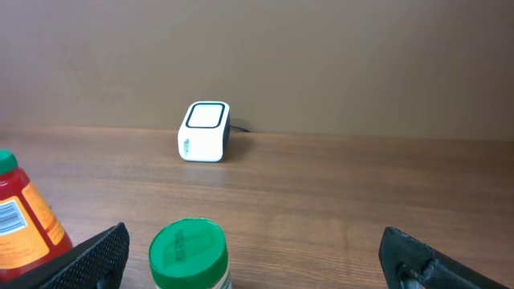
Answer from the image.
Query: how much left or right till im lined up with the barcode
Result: It's 219 millimetres to the left.
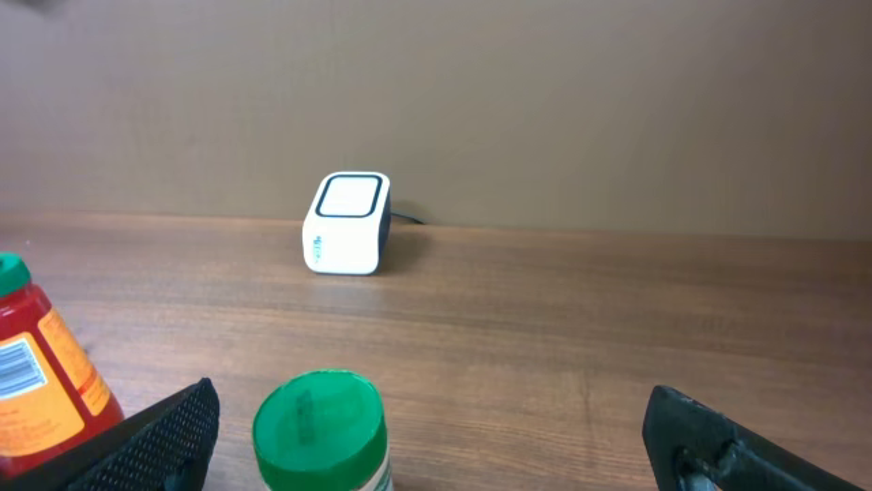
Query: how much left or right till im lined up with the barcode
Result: It's 219 millimetres to the left.
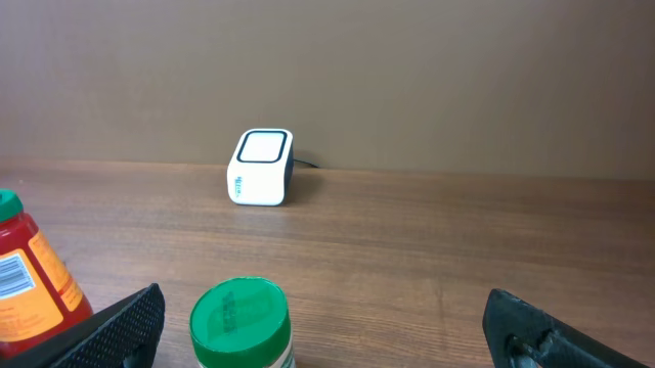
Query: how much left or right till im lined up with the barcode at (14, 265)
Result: It's 220 millimetres to the left.
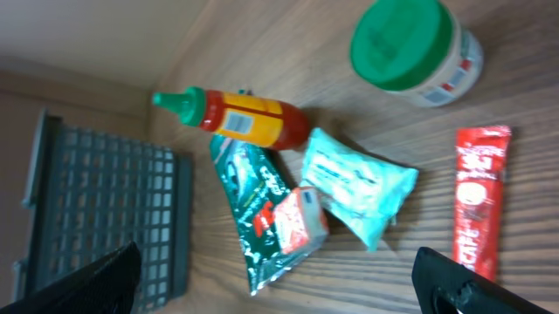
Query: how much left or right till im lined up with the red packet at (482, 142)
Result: It's 150 millimetres to the right.
